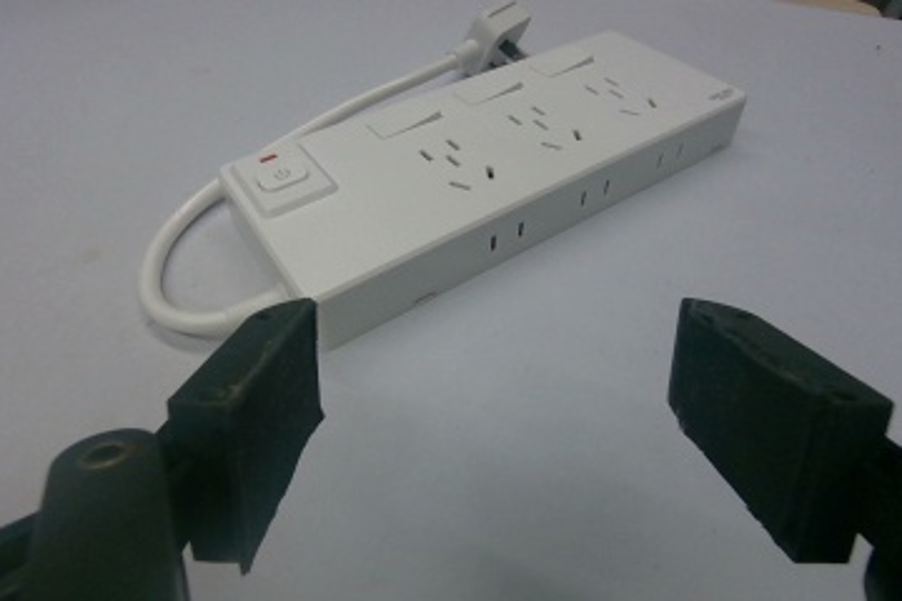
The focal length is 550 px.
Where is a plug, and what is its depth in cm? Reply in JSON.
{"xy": [494, 31], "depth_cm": 27.1}
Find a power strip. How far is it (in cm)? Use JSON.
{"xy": [384, 206], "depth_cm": 19.0}
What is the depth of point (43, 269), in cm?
20.8
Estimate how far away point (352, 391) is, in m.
0.168
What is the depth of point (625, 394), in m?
0.166
